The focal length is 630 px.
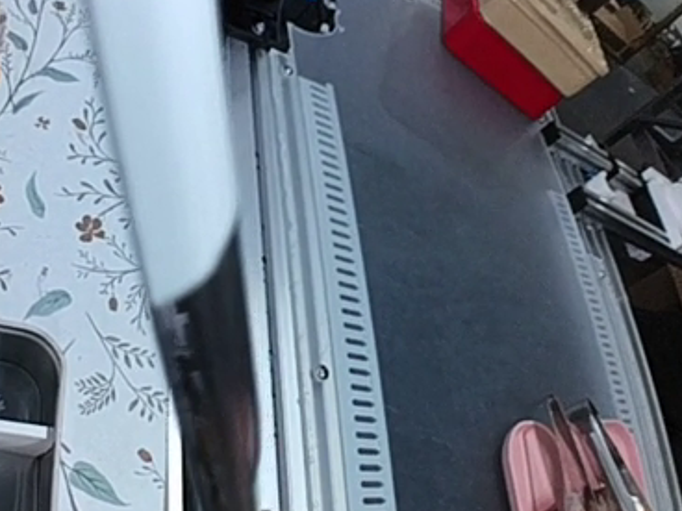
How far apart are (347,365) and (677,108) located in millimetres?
3789

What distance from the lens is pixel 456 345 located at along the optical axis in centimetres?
50.1

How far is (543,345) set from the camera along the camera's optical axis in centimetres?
58.3

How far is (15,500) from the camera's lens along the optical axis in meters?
0.251

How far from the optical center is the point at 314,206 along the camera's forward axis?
47.7 centimetres

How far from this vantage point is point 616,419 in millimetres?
609

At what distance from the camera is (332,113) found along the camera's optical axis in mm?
551

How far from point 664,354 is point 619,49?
466.1cm

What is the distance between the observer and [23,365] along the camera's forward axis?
0.916ft

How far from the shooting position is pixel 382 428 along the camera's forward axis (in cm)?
41.3

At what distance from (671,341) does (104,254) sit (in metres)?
0.798

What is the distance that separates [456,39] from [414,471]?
21.90 inches

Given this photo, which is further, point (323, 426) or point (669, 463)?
point (669, 463)

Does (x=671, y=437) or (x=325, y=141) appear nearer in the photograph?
(x=325, y=141)

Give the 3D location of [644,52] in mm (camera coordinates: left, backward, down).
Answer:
(-2564, -4690, -1622)

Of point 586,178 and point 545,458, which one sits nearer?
point 545,458

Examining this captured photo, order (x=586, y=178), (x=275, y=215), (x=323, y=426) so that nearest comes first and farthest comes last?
(x=323, y=426), (x=275, y=215), (x=586, y=178)

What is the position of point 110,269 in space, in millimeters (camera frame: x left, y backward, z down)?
(132, -347, 9)

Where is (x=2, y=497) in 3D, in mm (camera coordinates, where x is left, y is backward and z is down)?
(152, -248, 115)

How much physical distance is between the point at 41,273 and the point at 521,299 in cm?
43.6

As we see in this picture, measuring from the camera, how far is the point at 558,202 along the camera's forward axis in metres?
0.756

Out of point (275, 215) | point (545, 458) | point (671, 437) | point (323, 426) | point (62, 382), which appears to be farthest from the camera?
point (671, 437)

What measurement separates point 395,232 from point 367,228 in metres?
0.032
